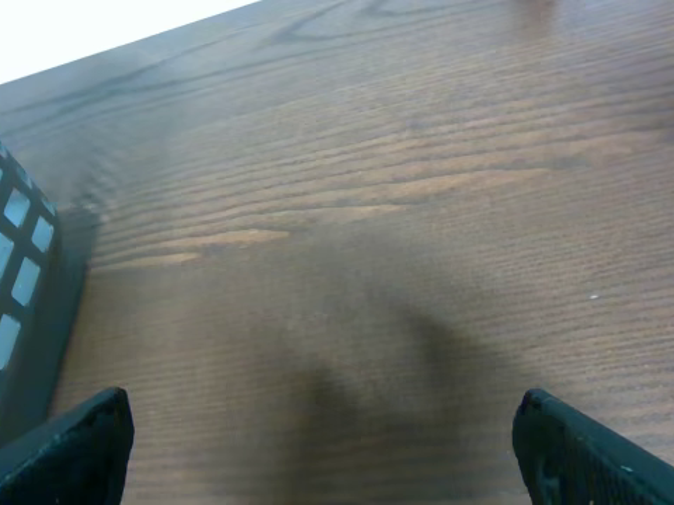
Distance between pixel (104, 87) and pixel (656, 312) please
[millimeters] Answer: Around 489 millimeters.
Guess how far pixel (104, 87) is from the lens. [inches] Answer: I'd estimate 17.7 inches.
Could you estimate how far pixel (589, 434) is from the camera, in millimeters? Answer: 74 millimeters from the camera.
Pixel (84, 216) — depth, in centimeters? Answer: Looks like 33.8 centimeters.
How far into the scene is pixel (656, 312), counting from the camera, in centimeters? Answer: The depth is 20.9 centimeters.
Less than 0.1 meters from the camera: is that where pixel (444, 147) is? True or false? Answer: false
